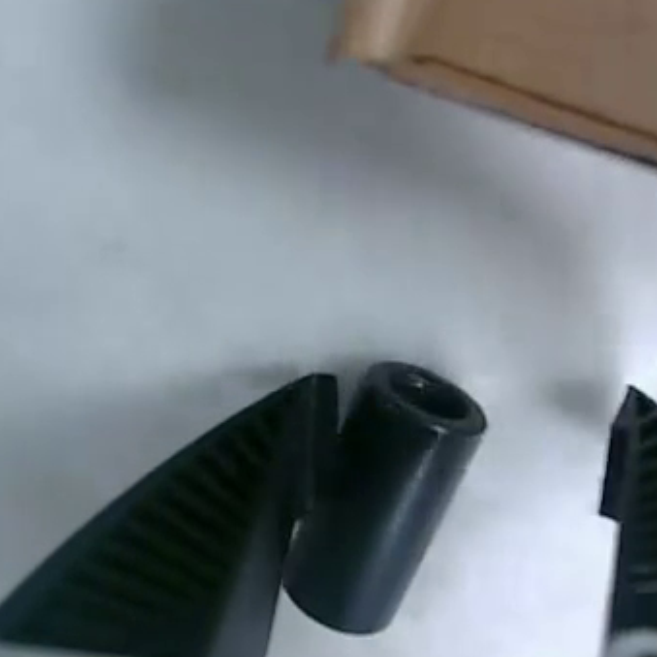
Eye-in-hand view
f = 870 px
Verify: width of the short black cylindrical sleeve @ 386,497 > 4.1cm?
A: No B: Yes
A

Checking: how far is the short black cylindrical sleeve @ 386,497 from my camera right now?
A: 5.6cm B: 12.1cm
B

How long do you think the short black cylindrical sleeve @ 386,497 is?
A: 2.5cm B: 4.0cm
B

